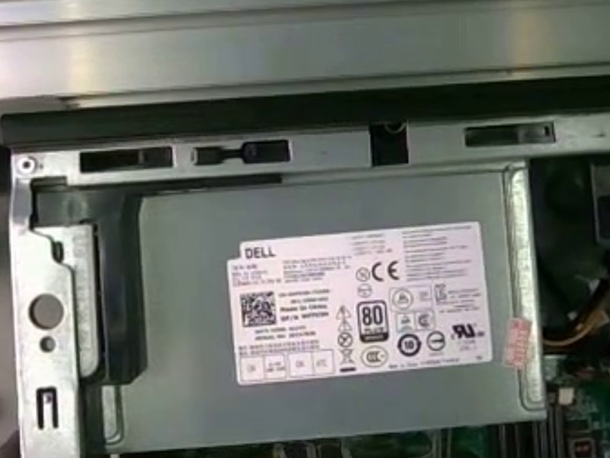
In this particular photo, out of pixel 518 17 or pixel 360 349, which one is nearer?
pixel 360 349

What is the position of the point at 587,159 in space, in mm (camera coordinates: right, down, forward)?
(86, -22, 223)

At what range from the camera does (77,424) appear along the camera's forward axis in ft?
0.648

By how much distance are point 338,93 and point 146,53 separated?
193 millimetres

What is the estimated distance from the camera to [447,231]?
0.722 ft

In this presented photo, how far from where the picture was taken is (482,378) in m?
0.221

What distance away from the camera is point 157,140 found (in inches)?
8.05

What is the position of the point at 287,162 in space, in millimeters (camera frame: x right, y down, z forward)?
(-5, -19, 207)

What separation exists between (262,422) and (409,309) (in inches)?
2.18

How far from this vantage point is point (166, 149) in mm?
205

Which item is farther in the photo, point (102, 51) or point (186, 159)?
point (102, 51)

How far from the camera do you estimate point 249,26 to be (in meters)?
0.376

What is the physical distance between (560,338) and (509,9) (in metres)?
0.177

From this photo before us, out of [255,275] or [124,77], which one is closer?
[255,275]

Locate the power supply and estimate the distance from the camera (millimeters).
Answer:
(322, 302), 217 millimeters

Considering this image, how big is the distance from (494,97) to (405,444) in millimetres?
201

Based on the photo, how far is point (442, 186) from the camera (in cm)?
22.0

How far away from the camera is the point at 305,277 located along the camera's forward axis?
217 mm
